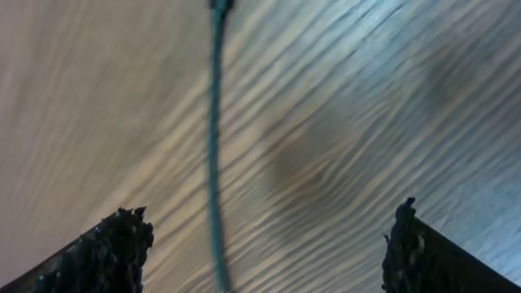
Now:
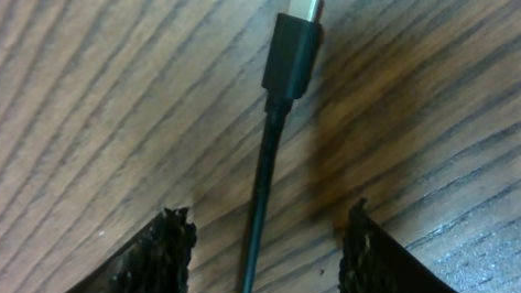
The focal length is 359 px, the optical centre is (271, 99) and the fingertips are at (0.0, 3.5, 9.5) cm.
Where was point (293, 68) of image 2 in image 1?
out of view
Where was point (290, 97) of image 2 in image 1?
[221, 8]
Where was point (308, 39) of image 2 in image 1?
out of view
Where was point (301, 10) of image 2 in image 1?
out of view
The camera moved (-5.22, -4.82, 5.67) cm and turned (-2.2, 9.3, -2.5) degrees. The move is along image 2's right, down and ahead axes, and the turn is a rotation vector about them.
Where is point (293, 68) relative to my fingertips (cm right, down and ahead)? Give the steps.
Match in image 1: out of view, so can't triangulate
Estimated depth ≈ 9.3 cm
Right of the camera = (x - centre x) × depth / focal length = (293 - 271) × 9.3 / 359 = 0.6 cm
Down from the camera = (y - centre y) × depth / focal length = (68 - 99) × 9.3 / 359 = -0.8 cm
Offset = (right, down, depth) - fingertips = (0.6, -0.8, 9.3) - (0.0, 3.5, 9.5) = (0.6, -4.3, -0.2) cm
Would the fingertips close on that exact spot? no
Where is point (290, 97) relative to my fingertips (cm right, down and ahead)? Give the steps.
Match in image 1: (221, 8)
Lens distortion: small
Corrected for the turn = (221, 8) rotated by (2.2, -9.3, 2.5) degrees = (163, -14)
Parallax in x = 163 - 290 = -127 px
Pixels from centre = 163 - 271 = -108 px
Depth = (focal length × move right - pixels from centre × move ahead) / parallax = (359 × (-5.22) - (-108) × 5.67) / (-127) = (-1873.98 - (-612.36)) / (-127) = -1261.62 / (-127) = 9.9 cm
Right of the camera = (x - centre x) × depth / focal length = (290 - 271) × 9.9 / 359 = 0.5 cm
Down from the camera = (y - centre y) × depth / focal length = (97 - 99) × 9.9 / 359 = -0.1 cm
Offset = (right, down, depth) - fingertips = (0.5, -0.1, 9.9) - (0.0, 3.5, 9.5) = (0.5, -3.6, 0.4) cm
Would the fingertips close on that exact spot? no
